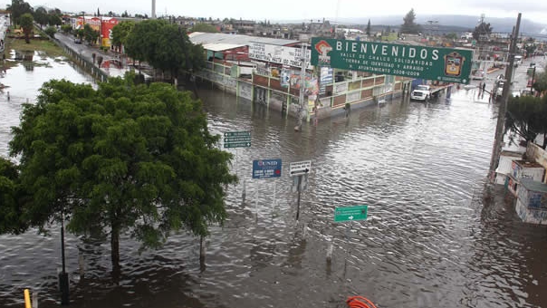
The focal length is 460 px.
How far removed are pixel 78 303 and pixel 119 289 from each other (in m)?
1.21

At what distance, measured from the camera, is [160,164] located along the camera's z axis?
12361 mm

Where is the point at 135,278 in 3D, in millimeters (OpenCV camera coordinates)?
(-4342, 3915, 14355)

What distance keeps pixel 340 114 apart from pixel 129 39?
2780 centimetres

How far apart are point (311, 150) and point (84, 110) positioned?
59.6 feet

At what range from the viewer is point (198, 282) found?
14351mm

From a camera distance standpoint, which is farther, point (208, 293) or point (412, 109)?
point (412, 109)

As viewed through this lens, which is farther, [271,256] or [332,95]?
[332,95]

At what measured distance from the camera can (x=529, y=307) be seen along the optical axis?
14.0m

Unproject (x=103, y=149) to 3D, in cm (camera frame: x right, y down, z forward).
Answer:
(-434, -10, 1168)

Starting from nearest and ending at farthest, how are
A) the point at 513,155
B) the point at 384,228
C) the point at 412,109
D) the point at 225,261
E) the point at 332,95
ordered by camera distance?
1. the point at 225,261
2. the point at 384,228
3. the point at 513,155
4. the point at 332,95
5. the point at 412,109

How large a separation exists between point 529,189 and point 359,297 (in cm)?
1087

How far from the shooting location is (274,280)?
14.6 meters

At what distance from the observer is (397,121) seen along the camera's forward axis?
40.7 m

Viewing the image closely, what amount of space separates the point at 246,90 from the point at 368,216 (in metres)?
28.5

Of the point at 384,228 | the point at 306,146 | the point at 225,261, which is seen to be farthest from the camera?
the point at 306,146

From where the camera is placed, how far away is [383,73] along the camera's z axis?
84.1 ft

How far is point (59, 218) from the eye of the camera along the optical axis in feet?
42.1

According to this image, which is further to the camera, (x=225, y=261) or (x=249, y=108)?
(x=249, y=108)

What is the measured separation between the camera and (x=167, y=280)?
14372 millimetres

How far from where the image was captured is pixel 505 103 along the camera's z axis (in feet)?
76.0

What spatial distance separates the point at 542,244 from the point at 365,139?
657 inches

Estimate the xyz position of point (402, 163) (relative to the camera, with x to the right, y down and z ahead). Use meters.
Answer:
(7.87, 0.58, 27.87)
